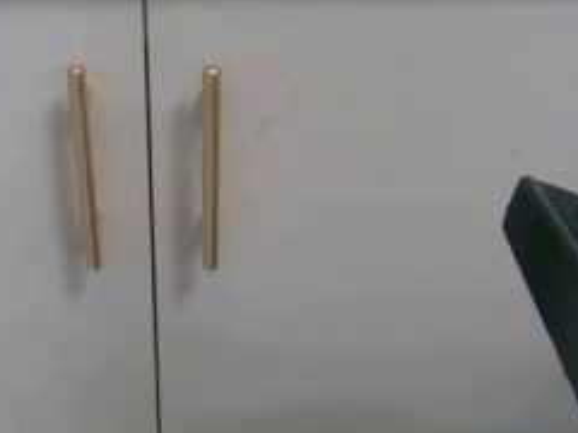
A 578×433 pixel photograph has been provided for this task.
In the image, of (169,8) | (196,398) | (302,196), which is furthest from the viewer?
(196,398)

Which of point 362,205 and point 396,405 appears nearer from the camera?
point 362,205

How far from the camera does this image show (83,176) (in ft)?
1.477

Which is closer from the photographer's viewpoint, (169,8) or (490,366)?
(169,8)

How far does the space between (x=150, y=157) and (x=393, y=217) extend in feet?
0.550

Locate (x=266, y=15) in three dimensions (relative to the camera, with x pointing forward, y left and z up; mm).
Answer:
(449, 15, 113)

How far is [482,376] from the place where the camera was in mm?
632

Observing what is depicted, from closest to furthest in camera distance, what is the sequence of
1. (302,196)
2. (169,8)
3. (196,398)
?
(169,8)
(302,196)
(196,398)

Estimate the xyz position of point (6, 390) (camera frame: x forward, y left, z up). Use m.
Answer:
(0.584, 0.224, -0.139)

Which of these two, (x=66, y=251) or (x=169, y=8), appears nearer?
(x=169, y=8)

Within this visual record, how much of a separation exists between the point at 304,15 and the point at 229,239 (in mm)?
160

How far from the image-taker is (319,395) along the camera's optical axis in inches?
24.59

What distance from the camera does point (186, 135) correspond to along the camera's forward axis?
19.07 inches

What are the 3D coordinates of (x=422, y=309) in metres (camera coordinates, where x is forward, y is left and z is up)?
(0.586, -0.093, -0.068)

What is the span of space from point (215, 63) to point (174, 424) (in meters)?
0.312

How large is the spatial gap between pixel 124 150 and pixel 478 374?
332 mm

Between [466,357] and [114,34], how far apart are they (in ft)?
1.186

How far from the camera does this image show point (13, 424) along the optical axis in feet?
1.985

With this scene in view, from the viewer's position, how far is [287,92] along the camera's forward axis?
0.477 meters

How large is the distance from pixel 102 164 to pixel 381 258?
20.4cm

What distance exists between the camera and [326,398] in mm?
625

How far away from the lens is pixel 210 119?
453 millimetres

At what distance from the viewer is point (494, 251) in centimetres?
56.4
